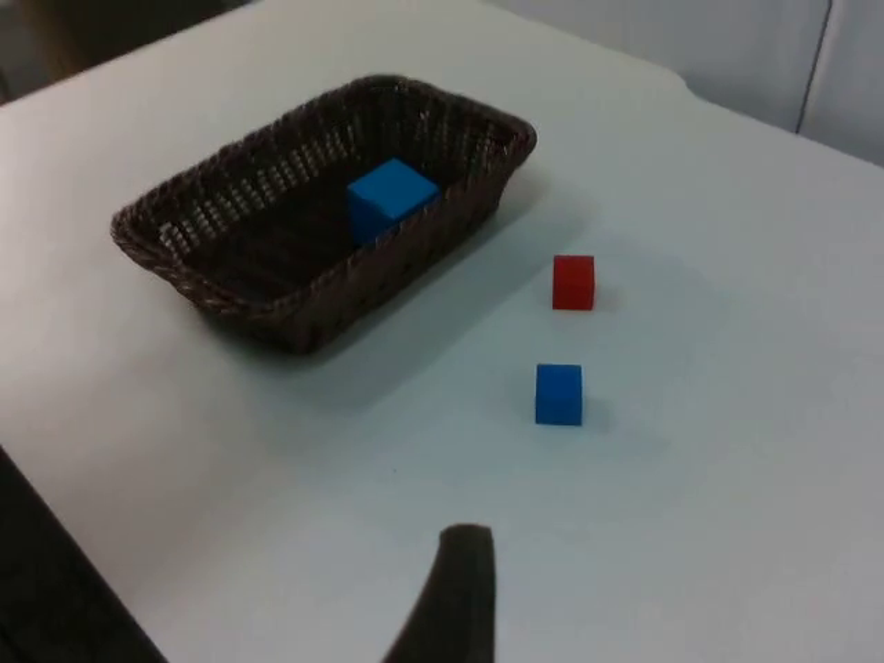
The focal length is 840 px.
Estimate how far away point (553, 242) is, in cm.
66.3
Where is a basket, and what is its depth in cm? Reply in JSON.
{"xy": [344, 278], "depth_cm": 53.7}
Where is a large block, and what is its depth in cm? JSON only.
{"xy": [391, 196], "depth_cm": 60.6}
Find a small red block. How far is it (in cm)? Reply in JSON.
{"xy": [573, 283], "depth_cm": 59.0}
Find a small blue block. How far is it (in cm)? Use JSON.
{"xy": [560, 394], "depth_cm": 51.3}
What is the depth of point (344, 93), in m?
0.711
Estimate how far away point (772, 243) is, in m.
0.649
